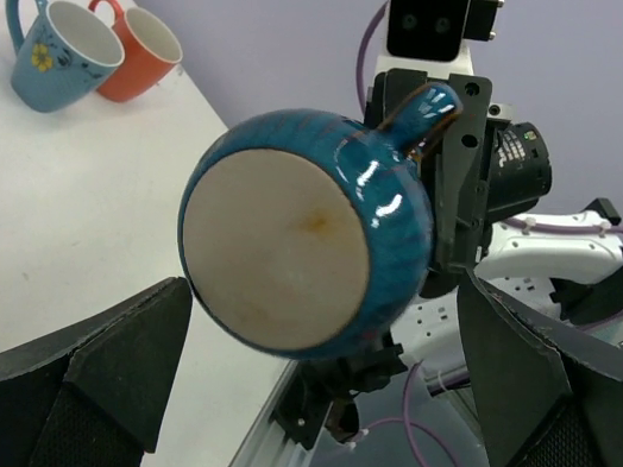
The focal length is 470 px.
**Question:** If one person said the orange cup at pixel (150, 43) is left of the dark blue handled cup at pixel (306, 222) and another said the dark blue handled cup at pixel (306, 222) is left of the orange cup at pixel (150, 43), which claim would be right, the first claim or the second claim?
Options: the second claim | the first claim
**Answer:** the first claim

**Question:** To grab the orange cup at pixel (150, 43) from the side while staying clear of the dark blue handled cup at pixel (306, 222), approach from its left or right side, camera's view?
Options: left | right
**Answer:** left

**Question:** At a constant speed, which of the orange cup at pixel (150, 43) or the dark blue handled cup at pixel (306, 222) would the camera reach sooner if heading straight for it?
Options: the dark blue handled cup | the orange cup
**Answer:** the dark blue handled cup

